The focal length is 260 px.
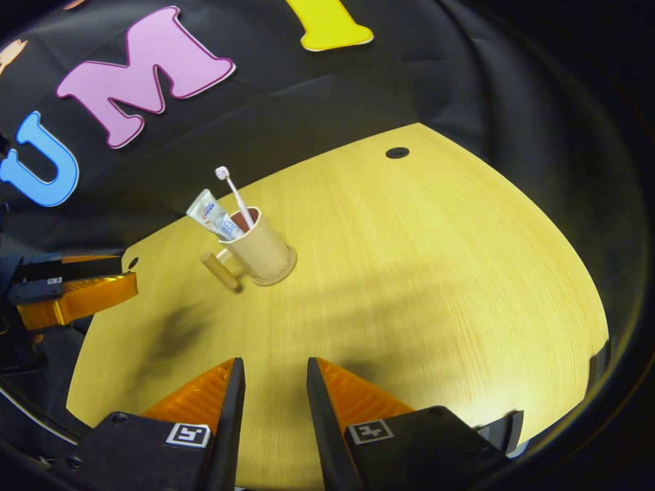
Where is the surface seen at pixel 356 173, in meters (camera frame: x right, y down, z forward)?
(0.066, -0.169, 0.510)

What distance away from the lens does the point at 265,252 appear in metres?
0.36

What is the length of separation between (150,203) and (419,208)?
69.6 centimetres

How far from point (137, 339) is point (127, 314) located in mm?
130

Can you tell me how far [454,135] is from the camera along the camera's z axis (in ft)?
1.88

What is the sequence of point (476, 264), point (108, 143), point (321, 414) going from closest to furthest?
point (321, 414) → point (476, 264) → point (108, 143)

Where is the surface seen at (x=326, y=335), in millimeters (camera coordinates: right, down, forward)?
(3, 121, 286)

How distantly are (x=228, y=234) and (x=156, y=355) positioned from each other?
30.0 centimetres

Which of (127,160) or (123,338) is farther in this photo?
(127,160)

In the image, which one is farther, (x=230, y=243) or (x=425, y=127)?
(x=425, y=127)

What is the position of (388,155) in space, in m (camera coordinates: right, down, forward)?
(0.143, -0.221, 0.517)

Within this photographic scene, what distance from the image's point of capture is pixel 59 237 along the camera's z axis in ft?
1.69

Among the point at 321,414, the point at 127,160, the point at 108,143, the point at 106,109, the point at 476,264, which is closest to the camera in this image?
the point at 321,414

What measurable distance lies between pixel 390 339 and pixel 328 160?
493 millimetres

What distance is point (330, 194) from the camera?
19.38 inches

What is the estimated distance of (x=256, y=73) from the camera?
0.40m

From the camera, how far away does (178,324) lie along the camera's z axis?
1.248 feet

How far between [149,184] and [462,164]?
2.469 ft

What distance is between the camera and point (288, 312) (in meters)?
0.33

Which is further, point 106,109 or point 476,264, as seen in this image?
point 106,109

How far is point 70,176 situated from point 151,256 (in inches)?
15.13

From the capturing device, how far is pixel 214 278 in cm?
43.7

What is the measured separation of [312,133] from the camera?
572 mm
